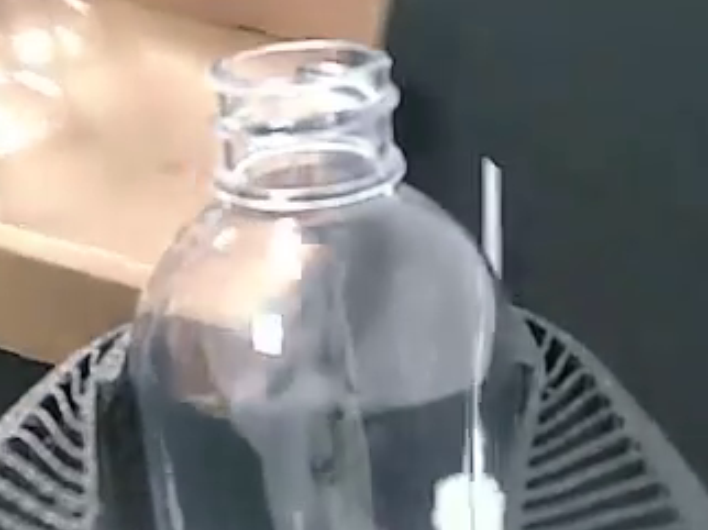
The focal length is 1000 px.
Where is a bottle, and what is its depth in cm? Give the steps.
Location: (333, 368)
Opposite edges: (133, 380), (528, 380)
Apparent size = 528 − 133 = 395 px
Real size ≈ 4.4 cm
Depth = focal length × real size ÷ apparent size = 1000 × 4.4 ÷ 395 = 11.1 cm
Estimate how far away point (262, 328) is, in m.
0.104
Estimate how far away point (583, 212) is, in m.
0.301
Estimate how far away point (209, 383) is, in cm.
10.5
